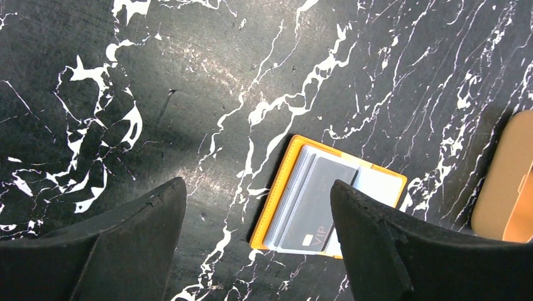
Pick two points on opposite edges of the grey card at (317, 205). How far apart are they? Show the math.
Actual size ≈ 8.5 cm
Edges: (299, 250), (336, 162)
Apparent size = √((336 − 299)² + (250 − 162)²) = 95 px
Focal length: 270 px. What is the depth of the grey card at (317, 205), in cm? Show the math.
Distance from the camera = focal length × actual size / apparent size = 270 × 8.5 / 95 = 24.2 cm
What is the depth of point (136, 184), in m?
0.184
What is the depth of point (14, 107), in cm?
14.7
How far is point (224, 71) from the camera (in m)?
0.189
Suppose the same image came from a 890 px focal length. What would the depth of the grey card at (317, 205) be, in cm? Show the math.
Distance from the camera = focal length × actual size / apparent size = 890 × 8.5 / 95 = 79.6 cm
